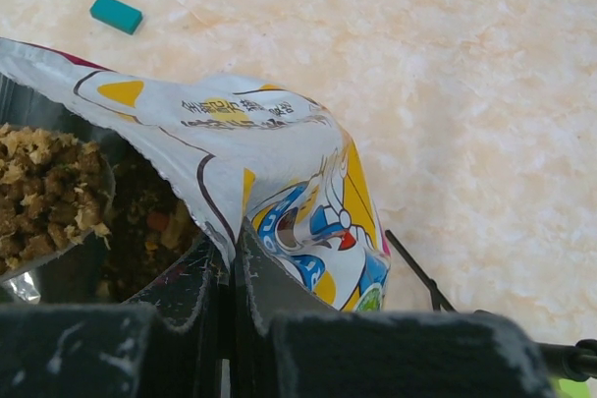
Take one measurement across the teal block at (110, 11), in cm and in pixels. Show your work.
Real size ≈ 5.3 cm
Opposite edges: (94, 3), (138, 24)
Size in the image = √((138 − 94)² + (24 − 3)²) = 49 px
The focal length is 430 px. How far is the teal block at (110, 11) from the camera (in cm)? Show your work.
Distance from the camera = focal length × real size ÷ size in the image = 430 × 5.3 ÷ 49 = 46.5 cm
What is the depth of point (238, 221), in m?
0.12
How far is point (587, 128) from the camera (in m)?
0.48
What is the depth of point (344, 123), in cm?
45.2
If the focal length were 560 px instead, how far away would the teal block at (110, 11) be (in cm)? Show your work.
Distance from the camera = focal length × real size ÷ size in the image = 560 × 5.3 ÷ 49 = 60.6 cm
